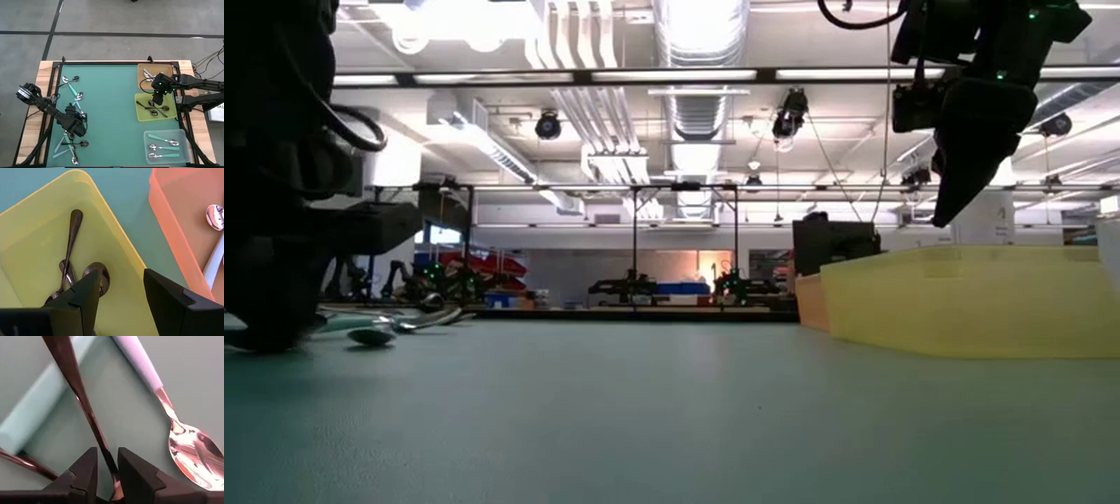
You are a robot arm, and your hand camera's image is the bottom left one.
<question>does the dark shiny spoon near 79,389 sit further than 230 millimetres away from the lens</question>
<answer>No</answer>
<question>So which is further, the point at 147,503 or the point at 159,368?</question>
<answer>The point at 159,368</answer>
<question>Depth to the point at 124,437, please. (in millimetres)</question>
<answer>115 millimetres</answer>
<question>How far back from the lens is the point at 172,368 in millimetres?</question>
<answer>123 millimetres</answer>
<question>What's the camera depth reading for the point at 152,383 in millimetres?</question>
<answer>117 millimetres</answer>
